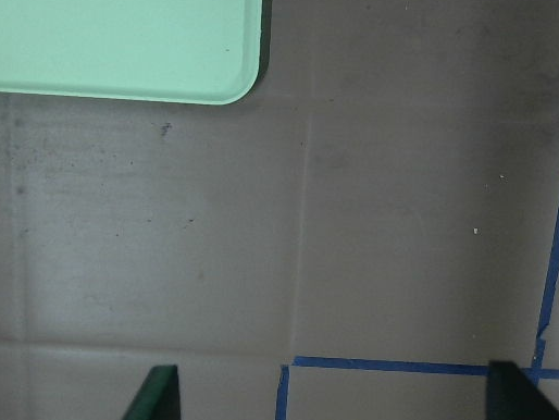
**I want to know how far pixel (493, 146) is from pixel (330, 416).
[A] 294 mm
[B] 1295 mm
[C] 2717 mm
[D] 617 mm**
[A]

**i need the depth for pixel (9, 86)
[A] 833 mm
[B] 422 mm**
[B]

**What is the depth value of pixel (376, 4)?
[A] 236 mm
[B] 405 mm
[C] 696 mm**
[B]

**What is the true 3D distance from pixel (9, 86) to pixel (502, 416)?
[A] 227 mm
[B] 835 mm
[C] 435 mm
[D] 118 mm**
[C]

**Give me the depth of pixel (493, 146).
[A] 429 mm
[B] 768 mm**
[A]

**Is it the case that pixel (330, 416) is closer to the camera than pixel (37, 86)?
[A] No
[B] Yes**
[A]

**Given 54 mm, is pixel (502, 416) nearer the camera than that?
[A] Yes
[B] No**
[B]

